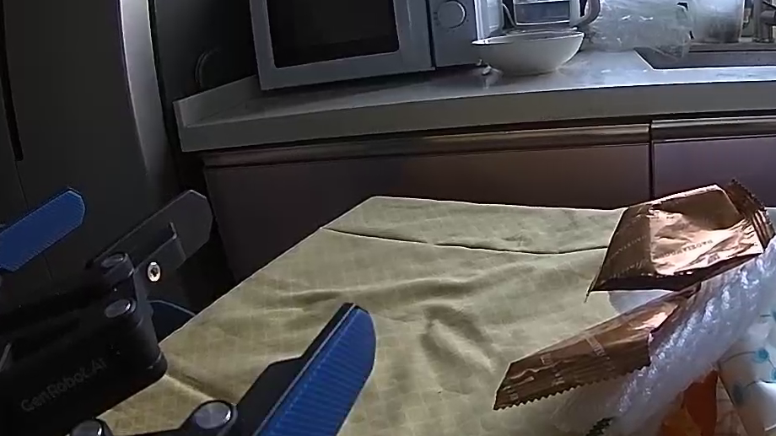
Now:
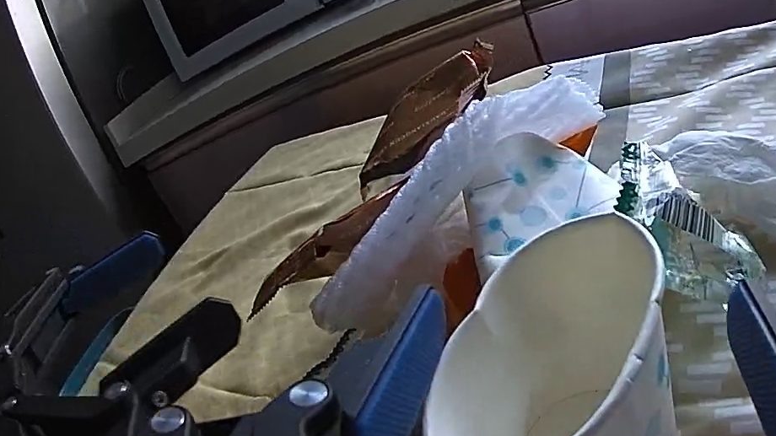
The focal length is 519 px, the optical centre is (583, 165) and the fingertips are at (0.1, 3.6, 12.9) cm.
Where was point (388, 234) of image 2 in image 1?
[698, 350]
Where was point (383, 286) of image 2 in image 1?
[673, 396]
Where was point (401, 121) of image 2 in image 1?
[650, 236]
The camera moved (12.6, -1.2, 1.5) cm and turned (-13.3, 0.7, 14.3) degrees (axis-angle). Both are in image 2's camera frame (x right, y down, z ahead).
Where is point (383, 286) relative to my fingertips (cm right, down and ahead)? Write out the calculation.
Same point in image 1: (673, 396)
Lens distortion: too large to triangulate
Estimated depth ≈ 18.7 cm
Right of the camera ≈ -7.8 cm
Down from the camera ≈ 4.7 cm
Offset = (right, down, depth) - fingertips = (-7.8, 4.7, 18.7) - (0.1, 3.6, 12.9) = (-7.9, 1.1, 5.8) cm
Would closing now pinch that exact spot? no
